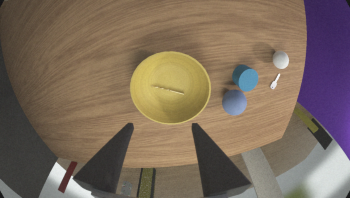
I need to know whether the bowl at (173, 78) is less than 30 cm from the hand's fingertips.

yes

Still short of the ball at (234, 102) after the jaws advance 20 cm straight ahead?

no

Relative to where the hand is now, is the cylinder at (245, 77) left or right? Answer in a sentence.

Relative to the gripper, the cylinder at (245, 77) is on the right.

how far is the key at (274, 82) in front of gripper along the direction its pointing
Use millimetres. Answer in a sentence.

The fingertips would come level with the key at (274, 82) after a forward move of 135 mm.

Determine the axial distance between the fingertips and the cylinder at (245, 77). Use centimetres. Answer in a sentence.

The forward offset of the cylinder at (245, 77) from the gripper's fingertips along the gripper's axis is 10.7 cm.

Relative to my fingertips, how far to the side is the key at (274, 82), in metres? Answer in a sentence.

The side offset from the fingertips to the key at (274, 82) works out to 0.280 m to the right.

